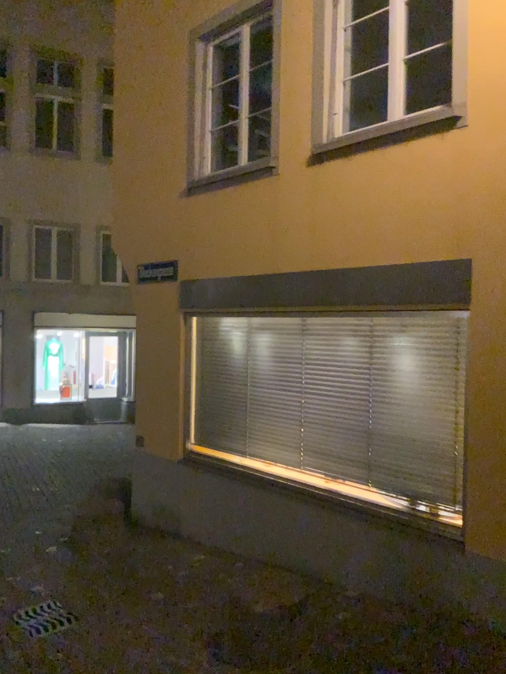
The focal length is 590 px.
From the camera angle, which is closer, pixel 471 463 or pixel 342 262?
pixel 471 463

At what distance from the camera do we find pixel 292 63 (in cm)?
489

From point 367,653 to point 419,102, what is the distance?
3575 millimetres

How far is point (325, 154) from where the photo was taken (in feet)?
15.0

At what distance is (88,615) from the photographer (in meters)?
4.14

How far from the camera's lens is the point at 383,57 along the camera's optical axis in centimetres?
444

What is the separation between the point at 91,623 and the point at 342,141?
12.7ft

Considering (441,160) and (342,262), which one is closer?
(441,160)

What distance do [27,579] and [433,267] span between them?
394cm

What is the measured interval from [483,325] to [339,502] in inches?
70.2

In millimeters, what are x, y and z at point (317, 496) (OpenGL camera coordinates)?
(515, -1277, -4748)

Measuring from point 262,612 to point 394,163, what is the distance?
3.04m

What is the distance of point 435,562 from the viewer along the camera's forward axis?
394 cm

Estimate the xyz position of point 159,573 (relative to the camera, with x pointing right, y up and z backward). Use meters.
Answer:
(-0.76, -1.93, -4.83)

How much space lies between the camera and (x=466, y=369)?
380cm

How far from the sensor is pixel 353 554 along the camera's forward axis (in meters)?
4.40

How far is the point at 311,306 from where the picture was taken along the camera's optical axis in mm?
4753

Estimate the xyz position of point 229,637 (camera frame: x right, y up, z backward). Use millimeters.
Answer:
(-150, -1878, -3721)

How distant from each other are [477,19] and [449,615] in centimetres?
375

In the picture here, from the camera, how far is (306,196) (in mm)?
4737
